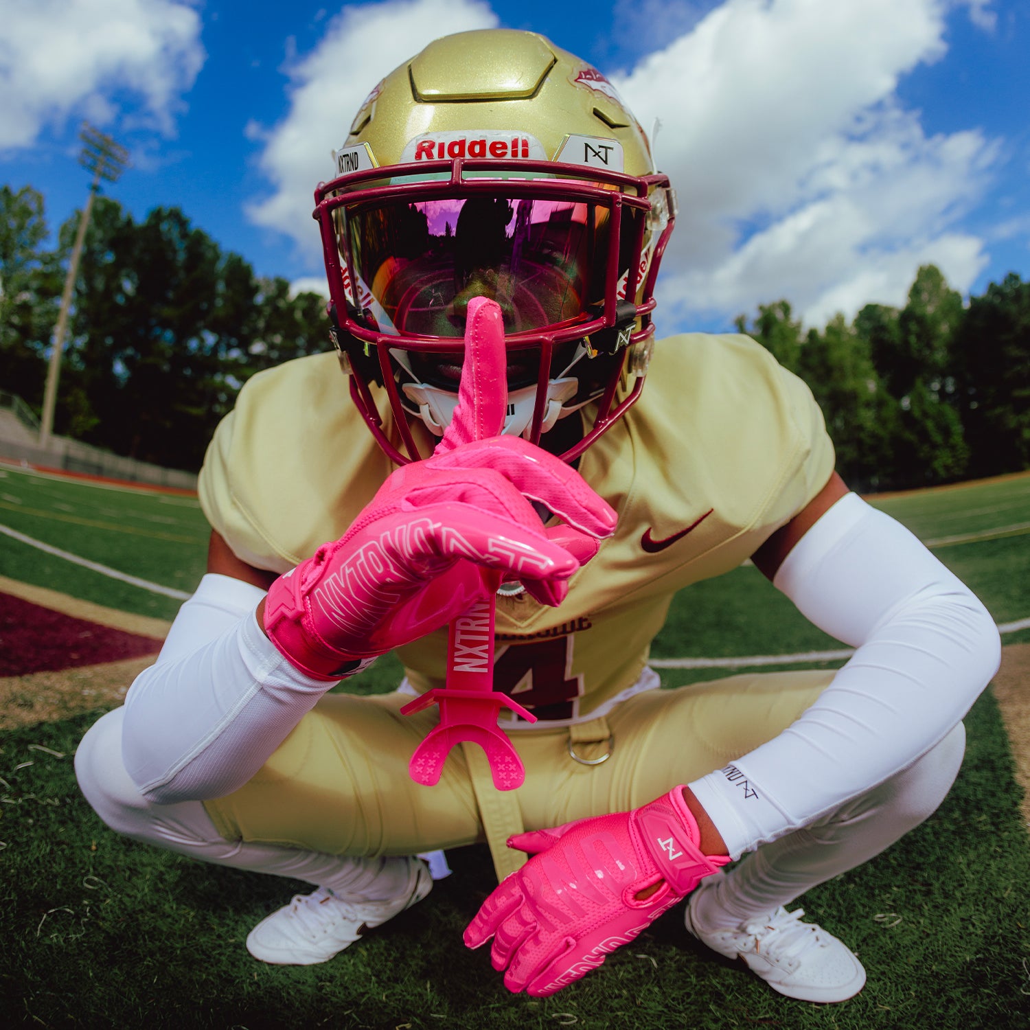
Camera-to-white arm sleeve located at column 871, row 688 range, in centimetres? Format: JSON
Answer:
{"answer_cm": 70.9}
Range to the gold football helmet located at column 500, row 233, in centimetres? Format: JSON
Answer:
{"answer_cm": 72.1}
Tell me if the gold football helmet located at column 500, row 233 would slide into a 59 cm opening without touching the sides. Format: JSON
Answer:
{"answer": true}
